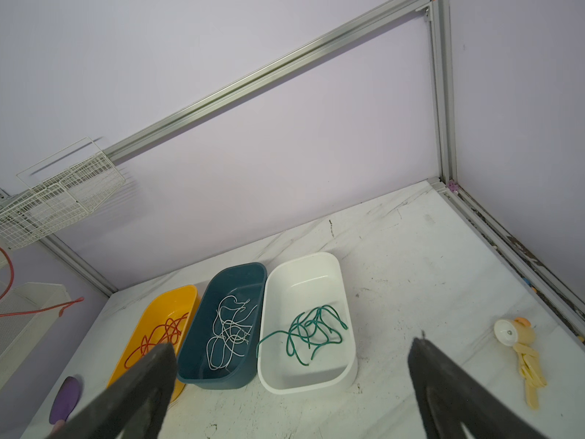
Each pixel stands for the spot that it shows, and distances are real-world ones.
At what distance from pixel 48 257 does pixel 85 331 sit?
25.5cm

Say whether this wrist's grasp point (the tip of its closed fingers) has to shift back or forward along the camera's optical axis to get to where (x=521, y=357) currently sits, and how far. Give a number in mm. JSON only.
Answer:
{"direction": "forward", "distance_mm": 232}

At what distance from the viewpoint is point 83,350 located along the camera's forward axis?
72.9cm

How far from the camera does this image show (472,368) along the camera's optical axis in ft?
1.153

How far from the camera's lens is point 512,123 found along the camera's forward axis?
41.2 cm

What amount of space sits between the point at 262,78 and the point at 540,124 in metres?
0.487

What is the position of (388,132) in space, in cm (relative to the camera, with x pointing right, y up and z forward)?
(24.3, 20.6, 62.1)

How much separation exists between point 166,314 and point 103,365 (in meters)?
0.198

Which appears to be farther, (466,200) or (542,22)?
(466,200)

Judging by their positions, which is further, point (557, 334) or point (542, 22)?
point (557, 334)

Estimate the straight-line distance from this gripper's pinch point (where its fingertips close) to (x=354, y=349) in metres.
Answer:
0.311

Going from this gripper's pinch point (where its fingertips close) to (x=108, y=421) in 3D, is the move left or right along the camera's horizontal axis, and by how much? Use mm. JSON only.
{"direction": "left", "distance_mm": 44}

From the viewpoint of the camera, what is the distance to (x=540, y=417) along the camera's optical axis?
29.6cm

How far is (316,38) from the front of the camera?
49.6 centimetres

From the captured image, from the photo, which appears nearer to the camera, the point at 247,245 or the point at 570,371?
the point at 570,371

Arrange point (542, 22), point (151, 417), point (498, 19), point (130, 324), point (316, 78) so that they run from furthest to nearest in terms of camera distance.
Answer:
point (130, 324) → point (316, 78) → point (498, 19) → point (542, 22) → point (151, 417)

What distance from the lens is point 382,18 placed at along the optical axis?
47.0 cm

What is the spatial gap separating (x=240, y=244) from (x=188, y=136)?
1.170ft

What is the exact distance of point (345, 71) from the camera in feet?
1.772

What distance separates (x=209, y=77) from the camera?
53.9 centimetres

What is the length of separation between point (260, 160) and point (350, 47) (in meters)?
0.318

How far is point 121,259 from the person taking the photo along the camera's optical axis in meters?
0.857

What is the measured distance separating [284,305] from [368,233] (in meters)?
0.258

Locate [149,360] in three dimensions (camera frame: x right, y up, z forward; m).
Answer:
(-0.047, -0.044, 0.082)

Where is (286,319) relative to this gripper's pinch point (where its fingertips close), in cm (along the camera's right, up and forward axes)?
(-1.2, -14.8, 42.8)

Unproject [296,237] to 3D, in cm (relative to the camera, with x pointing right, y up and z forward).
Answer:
(1.0, -4.7, 71.0)

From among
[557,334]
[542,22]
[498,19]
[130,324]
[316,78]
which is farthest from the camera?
[130,324]
